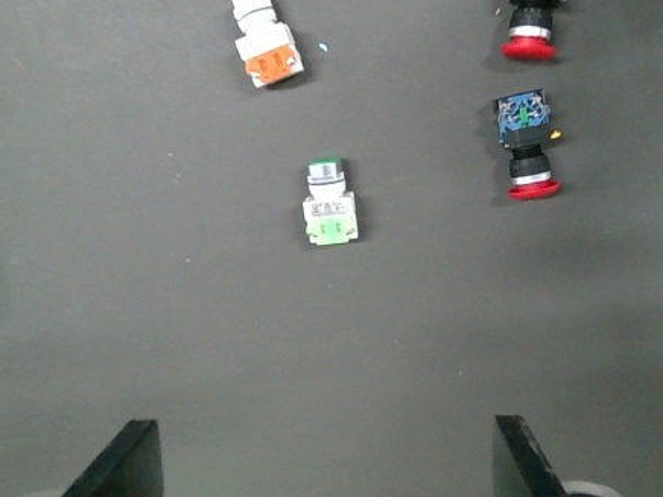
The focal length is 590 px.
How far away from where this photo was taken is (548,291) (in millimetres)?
467

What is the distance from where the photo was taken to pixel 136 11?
0.44m

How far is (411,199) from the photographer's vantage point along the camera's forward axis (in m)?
0.46

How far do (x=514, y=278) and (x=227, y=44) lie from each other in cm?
28.7

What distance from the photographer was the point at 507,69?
42.5 centimetres

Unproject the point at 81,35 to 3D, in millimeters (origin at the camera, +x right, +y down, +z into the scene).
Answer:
(-187, -160, 449)

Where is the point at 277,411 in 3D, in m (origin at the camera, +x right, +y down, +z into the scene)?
(-0.046, 0.141, 0.518)

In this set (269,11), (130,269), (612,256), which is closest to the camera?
(269,11)

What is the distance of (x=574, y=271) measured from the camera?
0.46 m

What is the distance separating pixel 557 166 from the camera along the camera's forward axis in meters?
0.44

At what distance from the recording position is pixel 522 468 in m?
0.12

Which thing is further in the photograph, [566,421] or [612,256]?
[566,421]

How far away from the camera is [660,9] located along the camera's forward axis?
0.40m

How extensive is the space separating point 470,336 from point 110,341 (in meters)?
0.30

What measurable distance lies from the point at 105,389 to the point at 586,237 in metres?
0.42

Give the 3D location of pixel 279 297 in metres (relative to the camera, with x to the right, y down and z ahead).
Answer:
(-0.042, 0.040, 0.490)

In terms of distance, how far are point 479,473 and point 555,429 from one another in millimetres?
78

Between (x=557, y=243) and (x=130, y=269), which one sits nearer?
(x=557, y=243)

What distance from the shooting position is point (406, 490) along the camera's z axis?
1.730 ft

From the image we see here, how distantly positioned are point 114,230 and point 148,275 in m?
0.04

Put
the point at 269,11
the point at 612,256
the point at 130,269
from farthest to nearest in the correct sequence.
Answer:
the point at 130,269
the point at 612,256
the point at 269,11

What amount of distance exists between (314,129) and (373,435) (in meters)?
0.27

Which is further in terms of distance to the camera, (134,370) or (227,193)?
(134,370)
